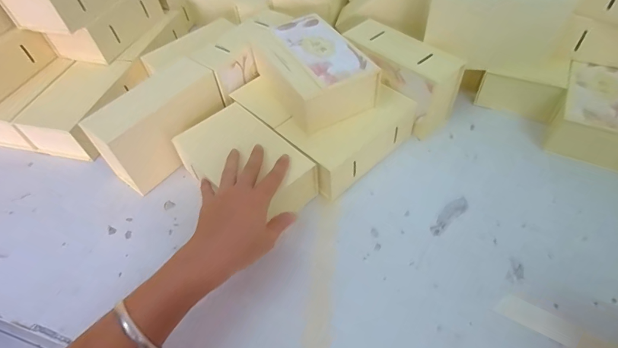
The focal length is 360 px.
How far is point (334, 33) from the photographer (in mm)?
467

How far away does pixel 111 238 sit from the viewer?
17.21 inches

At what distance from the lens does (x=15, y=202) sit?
0.478 metres

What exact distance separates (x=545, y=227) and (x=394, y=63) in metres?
0.265

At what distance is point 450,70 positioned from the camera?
43.7 cm

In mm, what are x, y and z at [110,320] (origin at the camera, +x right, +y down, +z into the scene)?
(-159, 118, 287)

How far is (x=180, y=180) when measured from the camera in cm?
48.3

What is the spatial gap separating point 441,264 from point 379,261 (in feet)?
0.218

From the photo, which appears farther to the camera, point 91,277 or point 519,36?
point 519,36

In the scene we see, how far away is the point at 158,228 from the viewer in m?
0.441

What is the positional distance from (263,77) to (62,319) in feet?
1.249

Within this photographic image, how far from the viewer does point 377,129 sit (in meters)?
0.441

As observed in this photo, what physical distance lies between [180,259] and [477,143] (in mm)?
407

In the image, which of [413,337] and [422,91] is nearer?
[413,337]

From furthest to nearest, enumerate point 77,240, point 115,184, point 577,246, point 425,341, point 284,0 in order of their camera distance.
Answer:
point 284,0 > point 115,184 > point 77,240 > point 577,246 > point 425,341

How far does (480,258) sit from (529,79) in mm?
270

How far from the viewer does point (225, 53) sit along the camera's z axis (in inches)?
19.47

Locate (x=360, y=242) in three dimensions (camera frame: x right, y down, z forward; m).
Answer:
(0.059, 0.078, 0.410)

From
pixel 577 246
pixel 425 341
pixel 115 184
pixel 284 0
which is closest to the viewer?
pixel 425 341

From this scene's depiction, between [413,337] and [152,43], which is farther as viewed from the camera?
[152,43]

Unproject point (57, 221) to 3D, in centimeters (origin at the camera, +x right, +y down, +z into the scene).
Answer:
(-32.5, 6.2, 46.4)

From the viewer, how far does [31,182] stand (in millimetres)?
502

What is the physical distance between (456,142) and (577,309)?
23.7 cm
